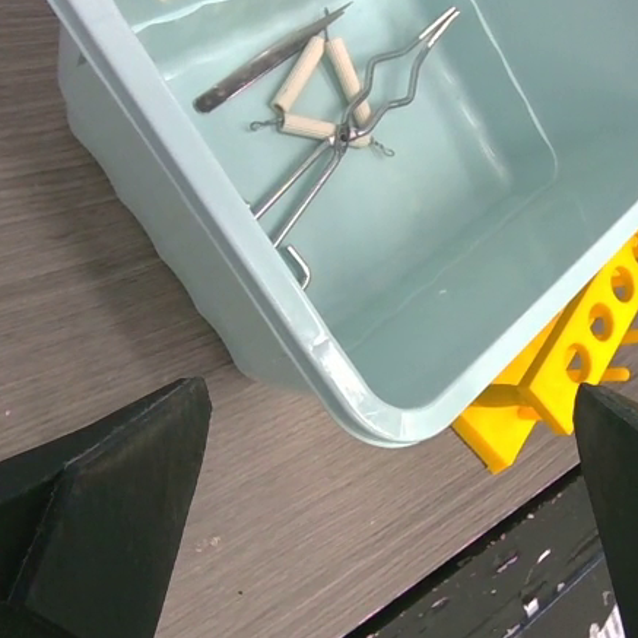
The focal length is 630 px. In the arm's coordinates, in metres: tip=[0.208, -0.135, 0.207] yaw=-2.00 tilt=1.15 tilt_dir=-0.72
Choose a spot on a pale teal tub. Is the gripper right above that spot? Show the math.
Pale teal tub: pixel (453, 237)
Where the gripper would land: (179, 413)
Gap right in the picture ≈ 0.167 m
Gap up in the picture ≈ 0.117 m
Picture right, in the arm's axes = (cos(yaw), sin(yaw)) = (cos(-2.00), sin(-2.00)) = (-0.416, -0.909)
Picture up, in the arm's axes = (-sin(yaw), cos(yaw)) = (0.909, -0.416)
Move = gap right * picture right + gap up * picture up = 0.167 * (-0.416, -0.909) + 0.117 * (0.909, -0.416) = (0.037, -0.200) m
New position = tip + move = (0.208, -0.135) + (0.037, -0.200) = (0.245, -0.335) m
Distance to move = sqrt(0.037^2 + (-0.200)^2) = 0.203 m
Lined up (within 0.02 m)? 0.203 >= 0.02, so no
